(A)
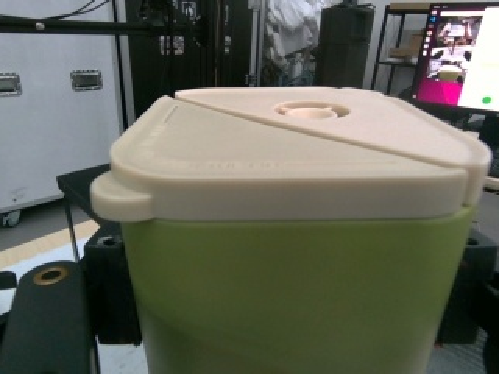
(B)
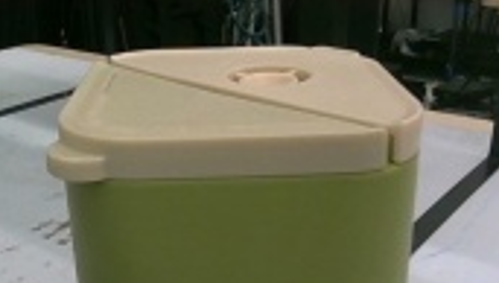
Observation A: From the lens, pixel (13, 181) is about 169 cm away.
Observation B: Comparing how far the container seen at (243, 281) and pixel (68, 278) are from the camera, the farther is pixel (68, 278).
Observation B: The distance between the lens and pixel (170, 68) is 13 cm.
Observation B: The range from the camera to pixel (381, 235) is 10 cm.
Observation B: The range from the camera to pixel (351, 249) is 10 cm.
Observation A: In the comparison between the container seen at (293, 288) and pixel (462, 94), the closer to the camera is the container seen at (293, 288).
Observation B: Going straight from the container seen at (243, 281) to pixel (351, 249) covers 2 cm.
